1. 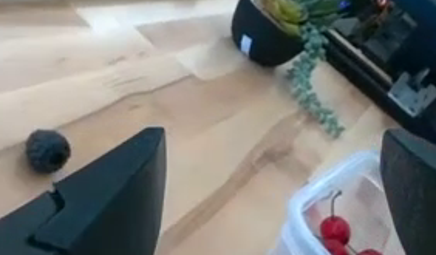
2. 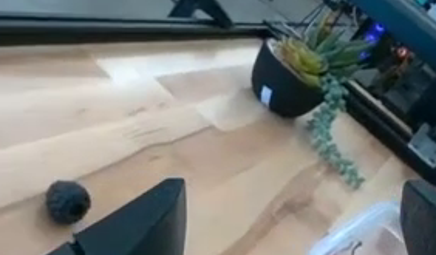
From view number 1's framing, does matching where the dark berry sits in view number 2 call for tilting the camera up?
Yes.
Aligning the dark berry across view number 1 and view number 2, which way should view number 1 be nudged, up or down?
Down.
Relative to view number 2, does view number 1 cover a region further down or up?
Down.
